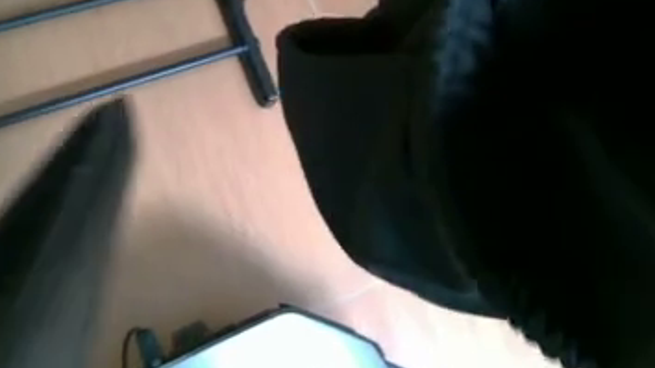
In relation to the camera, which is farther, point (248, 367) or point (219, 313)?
point (219, 313)

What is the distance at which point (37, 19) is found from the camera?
0.991 metres

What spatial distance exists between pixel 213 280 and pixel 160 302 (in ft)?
0.322

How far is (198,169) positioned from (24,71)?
33.9 cm

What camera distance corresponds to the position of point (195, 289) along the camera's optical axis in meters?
1.048

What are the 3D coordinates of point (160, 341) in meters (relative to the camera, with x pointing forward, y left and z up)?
(1.016, 0.283, -0.263)

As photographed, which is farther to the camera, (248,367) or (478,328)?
(478,328)

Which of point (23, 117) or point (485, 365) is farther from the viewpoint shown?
point (485, 365)

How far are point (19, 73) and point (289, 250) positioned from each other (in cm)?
56.3

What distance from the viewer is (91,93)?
100.9cm

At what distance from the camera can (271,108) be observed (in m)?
1.153

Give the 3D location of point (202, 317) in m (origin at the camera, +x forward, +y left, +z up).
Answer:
(1.048, 0.218, -0.229)

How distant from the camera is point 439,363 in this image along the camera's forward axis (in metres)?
1.188

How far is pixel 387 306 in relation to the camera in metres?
1.174

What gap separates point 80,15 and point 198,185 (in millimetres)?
369

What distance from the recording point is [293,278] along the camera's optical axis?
1117 millimetres

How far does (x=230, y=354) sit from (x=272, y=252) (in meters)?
0.274

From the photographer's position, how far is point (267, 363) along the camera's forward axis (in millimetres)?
878

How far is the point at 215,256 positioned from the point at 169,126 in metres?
0.247

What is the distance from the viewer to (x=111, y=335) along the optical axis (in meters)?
0.994

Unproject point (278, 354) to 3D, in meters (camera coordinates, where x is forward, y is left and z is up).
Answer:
(0.886, 0.073, -0.245)
